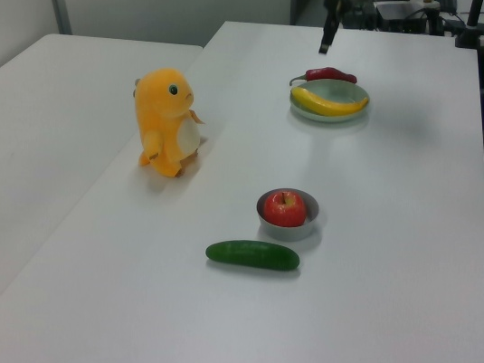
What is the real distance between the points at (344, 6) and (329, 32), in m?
0.067
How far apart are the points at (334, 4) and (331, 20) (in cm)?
4.3
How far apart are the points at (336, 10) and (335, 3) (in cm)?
2.0
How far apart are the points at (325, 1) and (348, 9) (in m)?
0.061
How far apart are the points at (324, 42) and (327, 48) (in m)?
0.034
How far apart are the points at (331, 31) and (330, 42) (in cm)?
3.1
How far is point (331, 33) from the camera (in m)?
1.366
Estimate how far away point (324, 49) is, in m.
1.423
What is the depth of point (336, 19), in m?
1.370
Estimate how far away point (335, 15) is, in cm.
136.3
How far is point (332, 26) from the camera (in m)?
1.354
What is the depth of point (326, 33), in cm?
137.0
